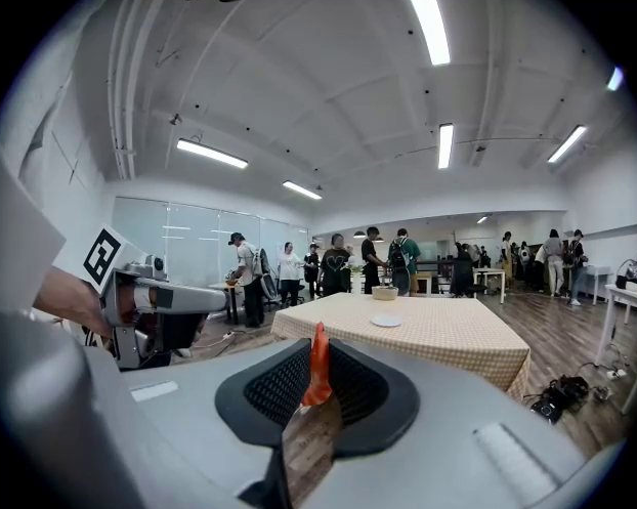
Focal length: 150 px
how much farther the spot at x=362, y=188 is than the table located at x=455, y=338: 13.1 ft.
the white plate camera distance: 2.2 ft.
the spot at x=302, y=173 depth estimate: 13.2 ft.
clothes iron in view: False.
